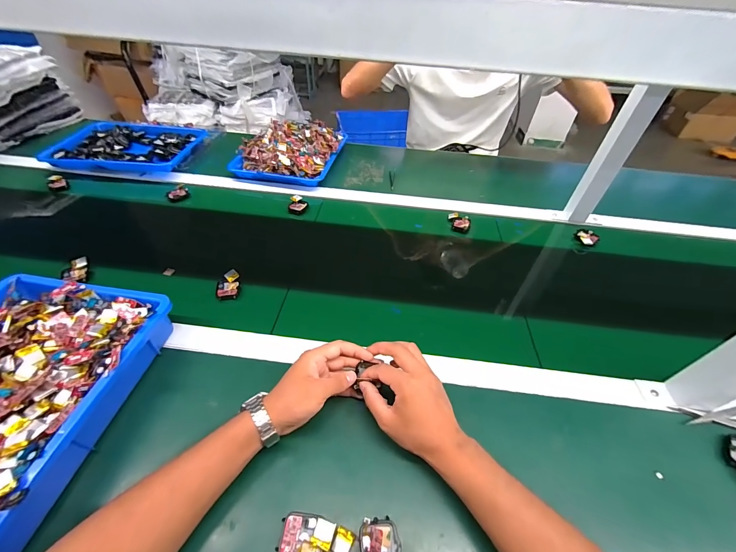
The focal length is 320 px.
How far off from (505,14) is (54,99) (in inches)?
49.25

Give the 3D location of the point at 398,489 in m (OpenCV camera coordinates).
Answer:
(0.034, 0.236, 0.350)

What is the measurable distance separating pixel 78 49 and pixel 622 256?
251.0 cm

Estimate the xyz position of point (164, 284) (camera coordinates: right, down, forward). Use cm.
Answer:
(-35.9, 1.5, 55.9)

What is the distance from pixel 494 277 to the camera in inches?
42.30

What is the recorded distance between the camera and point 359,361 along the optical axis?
398 millimetres

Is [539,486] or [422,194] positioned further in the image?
[422,194]

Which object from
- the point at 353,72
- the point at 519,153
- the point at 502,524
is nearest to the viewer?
the point at 502,524

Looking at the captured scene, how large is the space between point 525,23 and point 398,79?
0.827 meters

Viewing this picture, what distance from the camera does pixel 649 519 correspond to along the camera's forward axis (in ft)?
1.122

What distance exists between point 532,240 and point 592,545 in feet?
3.065

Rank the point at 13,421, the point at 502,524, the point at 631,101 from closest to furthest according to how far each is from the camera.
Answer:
the point at 502,524
the point at 13,421
the point at 631,101

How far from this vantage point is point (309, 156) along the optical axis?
2.632ft

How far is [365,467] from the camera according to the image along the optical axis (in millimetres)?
363

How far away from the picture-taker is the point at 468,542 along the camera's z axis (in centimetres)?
32.0

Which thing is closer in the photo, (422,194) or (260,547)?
(260,547)

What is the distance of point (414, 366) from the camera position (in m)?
0.357

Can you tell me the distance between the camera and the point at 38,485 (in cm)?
29.1

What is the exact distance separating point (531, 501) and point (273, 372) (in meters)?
0.325

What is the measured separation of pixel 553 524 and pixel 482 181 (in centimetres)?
96.8

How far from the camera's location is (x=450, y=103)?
0.944 metres

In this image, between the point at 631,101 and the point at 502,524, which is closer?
the point at 502,524

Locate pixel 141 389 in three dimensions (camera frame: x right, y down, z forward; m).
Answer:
(-0.293, 0.147, 0.409)
